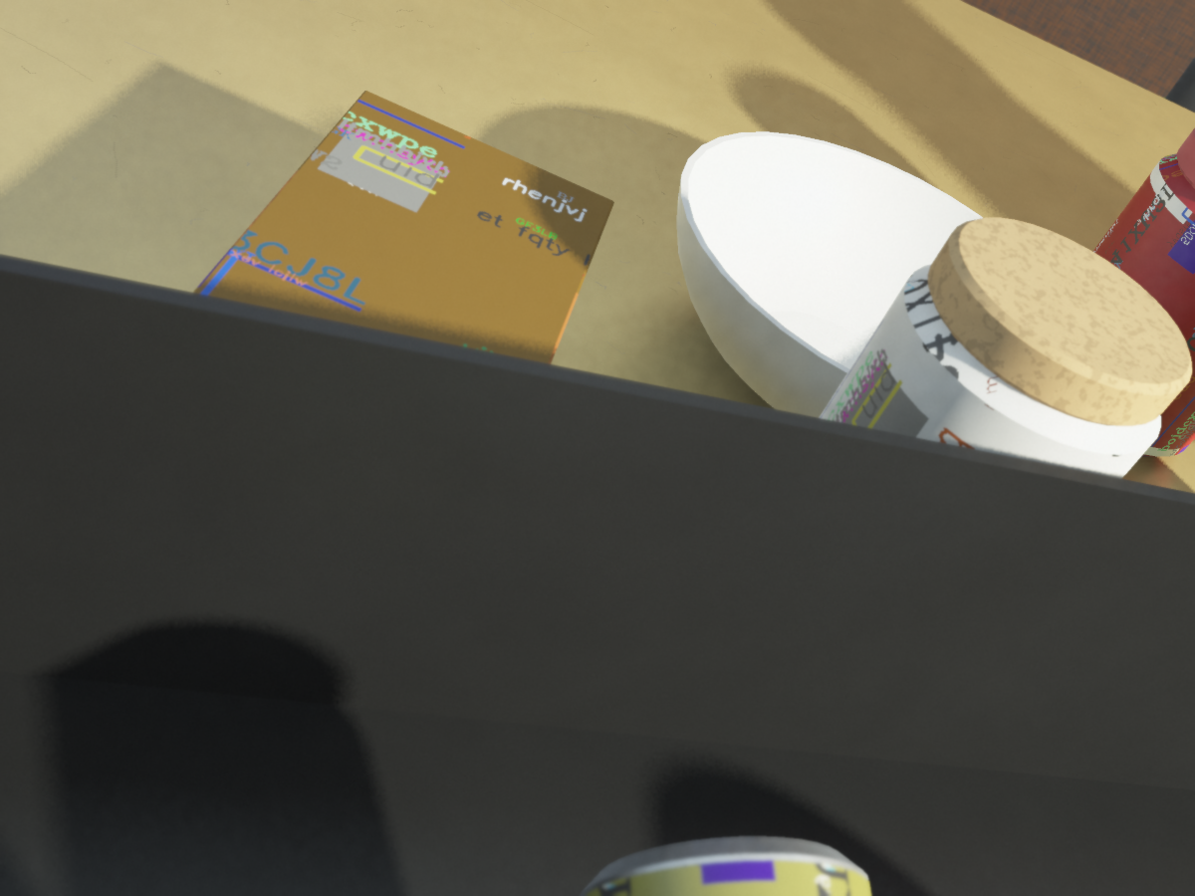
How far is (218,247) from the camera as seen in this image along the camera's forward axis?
1.500 feet

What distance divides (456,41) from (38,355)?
1.418ft

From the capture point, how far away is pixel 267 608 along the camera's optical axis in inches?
12.06

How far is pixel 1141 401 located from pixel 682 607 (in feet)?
0.416

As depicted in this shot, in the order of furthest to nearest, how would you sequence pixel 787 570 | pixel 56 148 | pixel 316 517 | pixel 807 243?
pixel 807 243, pixel 56 148, pixel 787 570, pixel 316 517

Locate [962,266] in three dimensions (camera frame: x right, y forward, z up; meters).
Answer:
(0.095, 0.343, 0.047)

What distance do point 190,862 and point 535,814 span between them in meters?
0.085

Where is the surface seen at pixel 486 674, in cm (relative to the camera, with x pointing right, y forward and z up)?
(-2.8, 33.6, -5.8)

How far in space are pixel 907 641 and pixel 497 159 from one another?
0.213 m

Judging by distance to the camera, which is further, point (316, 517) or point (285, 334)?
point (316, 517)

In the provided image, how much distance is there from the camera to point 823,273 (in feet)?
1.894

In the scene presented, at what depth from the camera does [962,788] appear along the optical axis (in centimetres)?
39.6

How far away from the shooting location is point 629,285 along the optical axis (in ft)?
1.762

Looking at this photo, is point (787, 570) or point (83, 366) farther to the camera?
point (787, 570)

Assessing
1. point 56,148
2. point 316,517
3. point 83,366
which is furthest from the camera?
point 56,148

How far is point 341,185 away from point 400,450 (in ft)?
0.503

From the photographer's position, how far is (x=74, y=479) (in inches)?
10.64

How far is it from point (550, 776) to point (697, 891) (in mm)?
131

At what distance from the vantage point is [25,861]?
0.279 metres

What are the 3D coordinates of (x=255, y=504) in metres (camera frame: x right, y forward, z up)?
(-0.073, 0.282, -0.012)

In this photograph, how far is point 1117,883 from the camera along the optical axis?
1.282 feet

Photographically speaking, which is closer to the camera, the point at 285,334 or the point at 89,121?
the point at 285,334

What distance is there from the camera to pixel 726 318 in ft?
1.516
